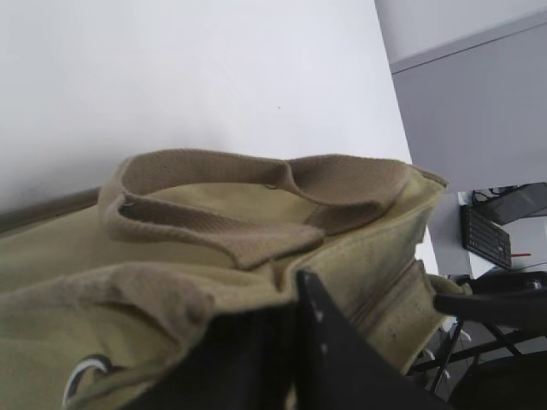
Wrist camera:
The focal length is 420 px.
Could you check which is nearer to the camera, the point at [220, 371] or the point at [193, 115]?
The point at [220, 371]
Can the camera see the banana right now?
No
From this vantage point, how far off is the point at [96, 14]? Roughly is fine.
0.31 meters
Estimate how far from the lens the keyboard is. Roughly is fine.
1.54 meters
